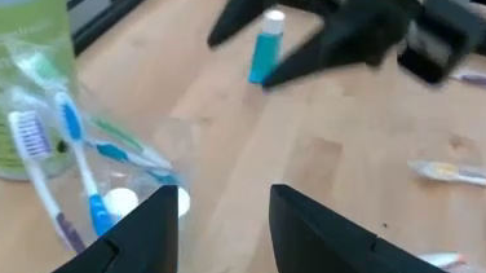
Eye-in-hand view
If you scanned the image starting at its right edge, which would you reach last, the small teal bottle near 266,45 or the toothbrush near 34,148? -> the toothbrush
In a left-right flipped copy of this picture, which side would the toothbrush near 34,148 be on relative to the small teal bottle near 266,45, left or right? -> right
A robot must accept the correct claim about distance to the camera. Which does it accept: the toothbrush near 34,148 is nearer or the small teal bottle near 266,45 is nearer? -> the toothbrush is nearer
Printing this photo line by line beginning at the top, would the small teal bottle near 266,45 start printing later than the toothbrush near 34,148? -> no
